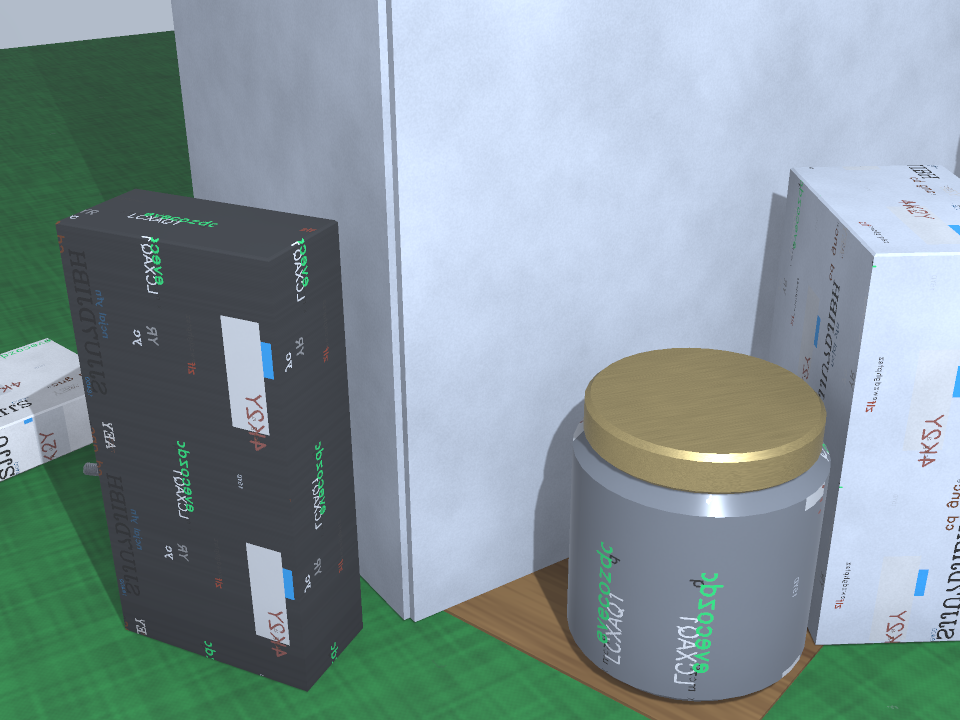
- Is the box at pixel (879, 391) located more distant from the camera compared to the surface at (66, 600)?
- No
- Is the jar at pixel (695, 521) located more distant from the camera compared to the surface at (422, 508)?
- No
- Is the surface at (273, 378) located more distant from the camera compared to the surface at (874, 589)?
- No
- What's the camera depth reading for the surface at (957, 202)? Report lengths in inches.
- 16.3 inches
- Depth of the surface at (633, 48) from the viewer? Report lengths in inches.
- 16.1 inches
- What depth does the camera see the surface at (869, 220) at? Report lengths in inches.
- 15.7 inches
